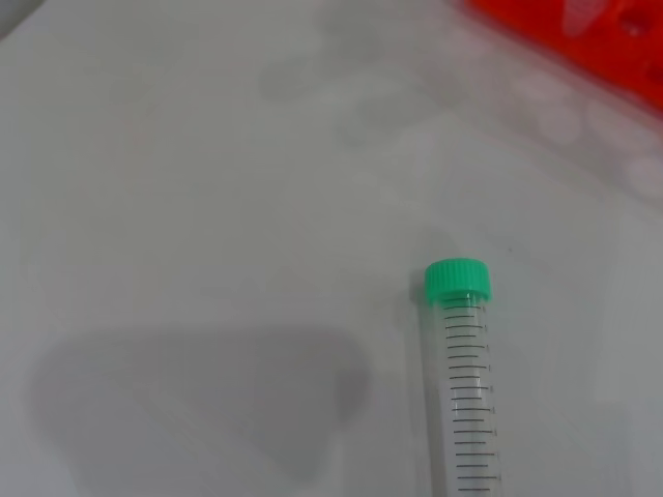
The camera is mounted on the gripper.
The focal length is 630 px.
Prompt: Distance of pixel (x=104, y=395) from the lens in centimeters? Just the number.
Response: 21.0

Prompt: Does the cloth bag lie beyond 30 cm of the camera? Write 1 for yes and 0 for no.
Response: Not in this picture

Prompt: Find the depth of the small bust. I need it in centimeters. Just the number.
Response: No small bust in view

Prompt: Less than 38 cm between the lens and pixel (x=131, y=330)? Write 1 for yes and 0 for no.
Response: 1

Prompt: Is the can farther from the camera than pixel (x=546, y=474)? Write 1 for yes and 0 for no.
Response: Not in the image

